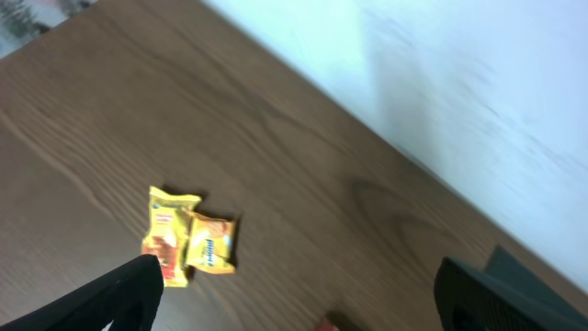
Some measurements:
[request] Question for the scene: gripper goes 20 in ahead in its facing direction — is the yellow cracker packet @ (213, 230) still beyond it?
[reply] No.
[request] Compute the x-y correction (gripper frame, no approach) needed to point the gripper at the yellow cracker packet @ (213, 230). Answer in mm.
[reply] left by 106, down by 171
